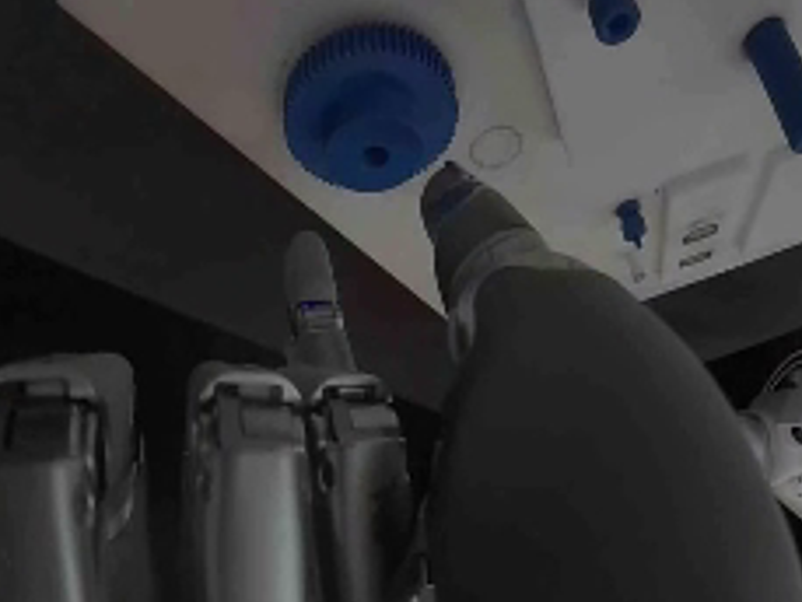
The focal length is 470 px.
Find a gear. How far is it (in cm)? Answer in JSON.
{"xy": [369, 103], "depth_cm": 13.9}
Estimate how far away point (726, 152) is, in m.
0.211
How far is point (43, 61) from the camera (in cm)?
12.1
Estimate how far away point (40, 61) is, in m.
0.120
